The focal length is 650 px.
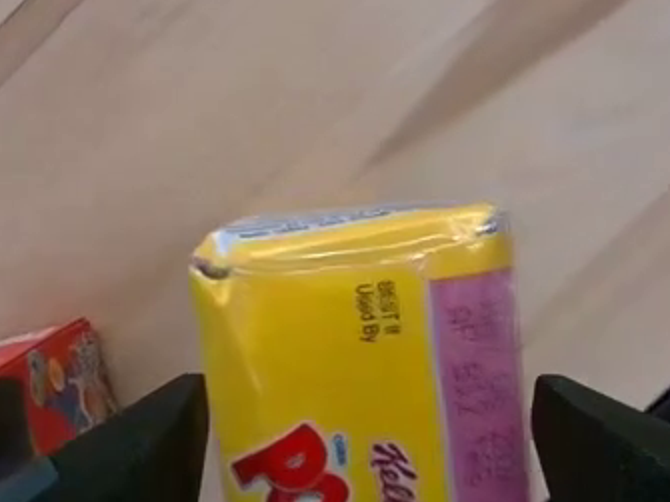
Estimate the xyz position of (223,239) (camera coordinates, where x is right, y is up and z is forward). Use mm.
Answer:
(-15, 2, 88)

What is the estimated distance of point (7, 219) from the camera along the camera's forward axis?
19.6cm

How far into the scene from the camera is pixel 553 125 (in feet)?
0.700

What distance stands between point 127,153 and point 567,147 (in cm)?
14.0

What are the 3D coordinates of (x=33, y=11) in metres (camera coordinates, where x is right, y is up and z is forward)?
(-0.090, 0.071, 0.193)

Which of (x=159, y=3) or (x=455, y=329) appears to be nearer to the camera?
(x=455, y=329)

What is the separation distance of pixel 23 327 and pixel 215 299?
0.141 meters

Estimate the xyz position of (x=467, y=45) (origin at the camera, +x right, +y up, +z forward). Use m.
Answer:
(0.041, 0.064, 0.208)

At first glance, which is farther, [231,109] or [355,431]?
[231,109]

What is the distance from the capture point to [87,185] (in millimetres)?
198

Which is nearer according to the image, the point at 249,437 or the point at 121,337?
the point at 249,437

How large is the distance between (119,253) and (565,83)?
15.2 centimetres

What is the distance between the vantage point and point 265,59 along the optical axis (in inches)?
7.95

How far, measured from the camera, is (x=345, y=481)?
0.085 metres

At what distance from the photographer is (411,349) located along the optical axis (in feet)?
0.275

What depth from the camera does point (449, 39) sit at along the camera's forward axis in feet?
0.682

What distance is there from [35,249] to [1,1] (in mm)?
73

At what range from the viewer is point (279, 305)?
8.3 centimetres

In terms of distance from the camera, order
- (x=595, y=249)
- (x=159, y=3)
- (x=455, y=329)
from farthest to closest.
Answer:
(x=595, y=249) → (x=159, y=3) → (x=455, y=329)

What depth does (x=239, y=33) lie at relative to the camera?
0.201m

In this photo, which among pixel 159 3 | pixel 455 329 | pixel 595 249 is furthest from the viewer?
pixel 595 249

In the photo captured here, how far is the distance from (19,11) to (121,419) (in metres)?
0.158
